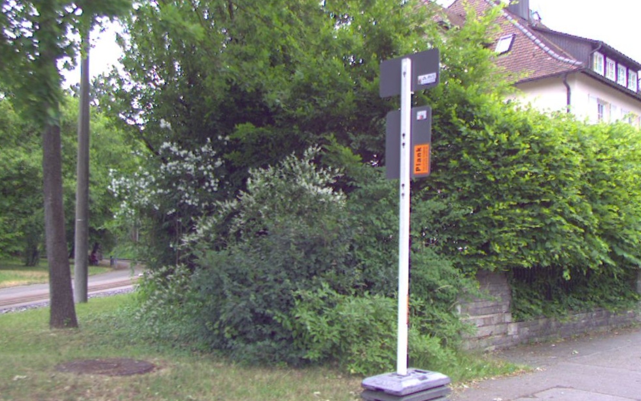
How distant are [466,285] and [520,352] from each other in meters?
1.32

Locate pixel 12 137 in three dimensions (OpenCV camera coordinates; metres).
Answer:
(-16.37, -3.31, 33.05)

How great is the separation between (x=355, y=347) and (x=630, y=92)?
24.7 m

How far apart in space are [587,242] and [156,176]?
7.09 metres

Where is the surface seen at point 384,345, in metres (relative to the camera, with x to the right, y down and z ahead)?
(0.67, 1.49, 6.99)

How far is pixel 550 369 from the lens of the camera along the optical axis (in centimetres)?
785

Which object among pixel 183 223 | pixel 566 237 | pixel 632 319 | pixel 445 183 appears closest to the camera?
pixel 445 183

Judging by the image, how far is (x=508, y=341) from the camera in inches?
387

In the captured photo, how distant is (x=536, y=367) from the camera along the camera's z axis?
7.91 metres

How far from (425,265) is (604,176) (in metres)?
3.85

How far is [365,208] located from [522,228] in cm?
219

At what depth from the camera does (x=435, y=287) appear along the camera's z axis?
27.2 ft

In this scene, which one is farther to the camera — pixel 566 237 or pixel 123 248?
pixel 123 248

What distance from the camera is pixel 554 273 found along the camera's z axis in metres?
11.3

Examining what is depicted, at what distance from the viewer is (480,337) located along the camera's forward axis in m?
8.77

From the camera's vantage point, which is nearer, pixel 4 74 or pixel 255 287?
pixel 4 74

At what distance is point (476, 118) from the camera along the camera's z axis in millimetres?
9332

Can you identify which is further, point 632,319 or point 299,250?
point 632,319

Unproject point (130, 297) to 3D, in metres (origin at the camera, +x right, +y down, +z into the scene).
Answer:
(-4.19, 2.05, 13.84)

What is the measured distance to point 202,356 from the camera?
7.54 m

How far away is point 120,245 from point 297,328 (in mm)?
5430

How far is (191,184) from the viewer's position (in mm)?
11732

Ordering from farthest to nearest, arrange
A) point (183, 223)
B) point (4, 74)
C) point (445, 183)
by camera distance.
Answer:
point (183, 223)
point (445, 183)
point (4, 74)
